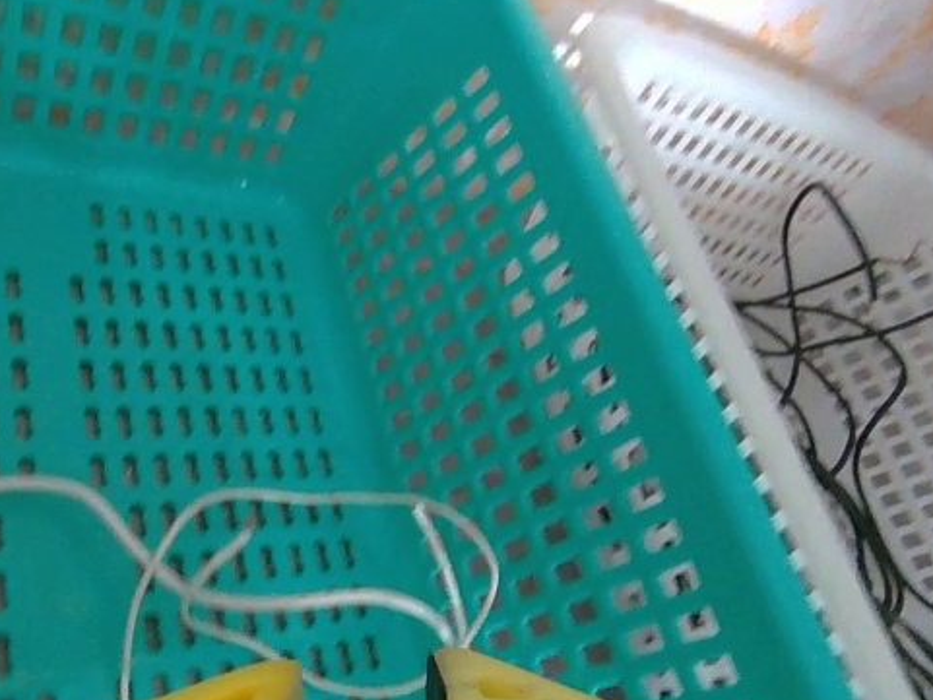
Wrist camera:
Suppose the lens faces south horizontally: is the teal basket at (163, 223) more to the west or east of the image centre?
east
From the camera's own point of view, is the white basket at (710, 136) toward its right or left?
right
